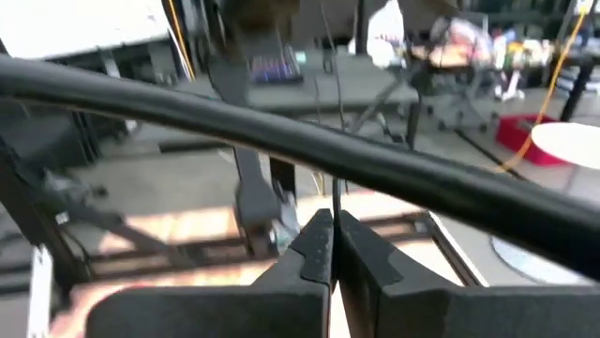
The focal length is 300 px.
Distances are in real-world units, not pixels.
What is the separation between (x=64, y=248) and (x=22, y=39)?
7.218 ft

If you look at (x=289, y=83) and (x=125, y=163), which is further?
(x=125, y=163)

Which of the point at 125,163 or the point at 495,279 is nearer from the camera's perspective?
the point at 495,279

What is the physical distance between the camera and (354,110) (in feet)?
2.692

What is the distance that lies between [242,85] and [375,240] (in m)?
0.457

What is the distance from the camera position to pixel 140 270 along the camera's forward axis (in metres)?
0.586

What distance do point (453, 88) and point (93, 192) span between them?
10.950 feet

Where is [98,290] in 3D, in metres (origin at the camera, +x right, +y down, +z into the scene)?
(-0.392, 0.229, 0.566)

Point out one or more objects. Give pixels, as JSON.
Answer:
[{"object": "cord", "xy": [335, 192]}]

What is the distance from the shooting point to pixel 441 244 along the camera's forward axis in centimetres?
62.0

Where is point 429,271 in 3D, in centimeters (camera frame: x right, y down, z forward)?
(2.6, 2.1, 6.2)

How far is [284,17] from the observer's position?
217 millimetres

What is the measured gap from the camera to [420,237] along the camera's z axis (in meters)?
0.641

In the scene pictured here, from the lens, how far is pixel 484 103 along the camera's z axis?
11.089ft

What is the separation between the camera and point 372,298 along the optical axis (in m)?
0.060

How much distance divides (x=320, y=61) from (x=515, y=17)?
343.5 centimetres

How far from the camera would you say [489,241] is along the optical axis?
1.686m

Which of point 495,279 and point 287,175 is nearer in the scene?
point 287,175
